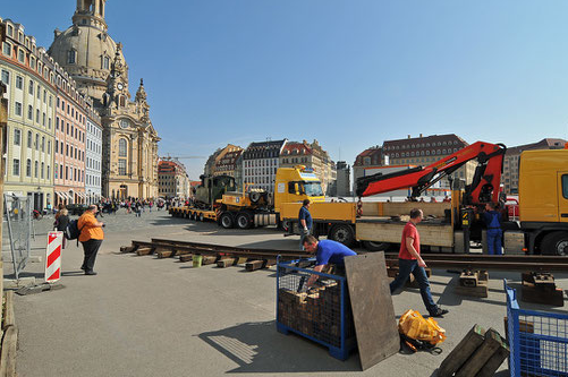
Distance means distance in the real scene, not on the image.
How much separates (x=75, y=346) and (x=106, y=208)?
4591cm

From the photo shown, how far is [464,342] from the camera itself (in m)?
3.85

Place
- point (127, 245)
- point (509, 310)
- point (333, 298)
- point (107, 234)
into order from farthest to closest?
point (107, 234)
point (127, 245)
point (333, 298)
point (509, 310)

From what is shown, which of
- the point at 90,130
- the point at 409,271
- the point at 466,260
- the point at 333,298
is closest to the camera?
the point at 333,298

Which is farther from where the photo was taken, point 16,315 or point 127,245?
point 127,245

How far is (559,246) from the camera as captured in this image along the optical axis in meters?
9.17

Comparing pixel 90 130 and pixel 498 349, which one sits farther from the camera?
pixel 90 130

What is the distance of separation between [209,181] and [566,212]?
24.4 meters

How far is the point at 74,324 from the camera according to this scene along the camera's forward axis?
5782mm

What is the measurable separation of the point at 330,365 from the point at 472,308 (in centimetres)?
343

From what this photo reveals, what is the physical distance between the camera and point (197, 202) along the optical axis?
32544mm

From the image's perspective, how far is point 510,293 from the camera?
11.4ft

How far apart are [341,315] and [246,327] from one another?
1.86 metres

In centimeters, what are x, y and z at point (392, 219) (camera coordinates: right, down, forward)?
(361, 101, 1161)

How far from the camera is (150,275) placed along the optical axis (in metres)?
9.37

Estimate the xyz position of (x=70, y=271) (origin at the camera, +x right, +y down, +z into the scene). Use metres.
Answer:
(-6.02, 2.33, 10.04)

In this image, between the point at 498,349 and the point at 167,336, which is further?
the point at 167,336

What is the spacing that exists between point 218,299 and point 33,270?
671 centimetres

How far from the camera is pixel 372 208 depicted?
1311 centimetres

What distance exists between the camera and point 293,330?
514 cm

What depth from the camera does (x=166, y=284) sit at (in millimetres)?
8369

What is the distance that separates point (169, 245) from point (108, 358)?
8.96 metres

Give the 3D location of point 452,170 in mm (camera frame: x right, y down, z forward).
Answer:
(6026, -650, 12409)
